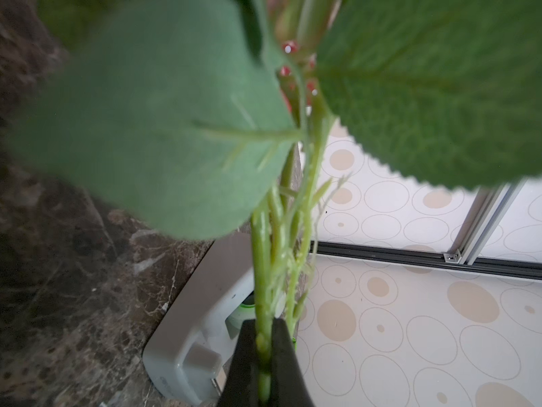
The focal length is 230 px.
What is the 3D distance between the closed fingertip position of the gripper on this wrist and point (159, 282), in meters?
0.08

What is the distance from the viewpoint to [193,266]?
0.17m

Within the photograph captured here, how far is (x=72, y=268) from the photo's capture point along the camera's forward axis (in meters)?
0.09

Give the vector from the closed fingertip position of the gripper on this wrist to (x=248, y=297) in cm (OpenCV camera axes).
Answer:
(-1.2, 1.5, 7.3)

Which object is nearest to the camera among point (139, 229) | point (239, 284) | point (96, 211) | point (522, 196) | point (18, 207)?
point (18, 207)

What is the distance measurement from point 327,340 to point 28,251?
66.8 cm

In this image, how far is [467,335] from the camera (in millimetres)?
570

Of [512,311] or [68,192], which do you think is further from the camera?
[512,311]

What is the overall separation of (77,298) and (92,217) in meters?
0.03

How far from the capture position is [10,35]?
7.3cm

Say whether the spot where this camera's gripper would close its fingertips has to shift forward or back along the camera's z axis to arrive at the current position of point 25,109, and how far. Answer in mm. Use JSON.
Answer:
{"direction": "back", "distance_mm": 23}

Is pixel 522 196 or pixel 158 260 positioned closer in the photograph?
pixel 158 260

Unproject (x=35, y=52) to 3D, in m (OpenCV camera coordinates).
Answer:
(-0.087, -0.052, 0.079)

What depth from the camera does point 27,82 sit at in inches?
3.05

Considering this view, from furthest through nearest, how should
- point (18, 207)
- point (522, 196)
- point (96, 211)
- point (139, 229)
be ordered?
point (522, 196) → point (139, 229) → point (96, 211) → point (18, 207)

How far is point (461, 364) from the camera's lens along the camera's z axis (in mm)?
535

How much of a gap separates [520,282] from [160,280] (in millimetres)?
888

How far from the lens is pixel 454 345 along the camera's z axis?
56.1cm

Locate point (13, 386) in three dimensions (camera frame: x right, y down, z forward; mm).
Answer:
(-92, 61, 76)

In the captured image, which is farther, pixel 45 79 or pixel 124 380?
pixel 124 380

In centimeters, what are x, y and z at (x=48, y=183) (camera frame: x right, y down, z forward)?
(-8.7, -0.7, 8.4)

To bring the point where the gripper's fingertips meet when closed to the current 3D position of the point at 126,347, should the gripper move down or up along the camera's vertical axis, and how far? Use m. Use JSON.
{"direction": "down", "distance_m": 0.022}

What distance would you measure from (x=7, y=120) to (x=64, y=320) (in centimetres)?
7.4

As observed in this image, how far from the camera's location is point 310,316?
0.66 m

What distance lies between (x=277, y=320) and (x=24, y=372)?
3.74 inches

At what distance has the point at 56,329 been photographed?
0.09 metres

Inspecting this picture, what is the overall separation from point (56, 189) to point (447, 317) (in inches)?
31.32
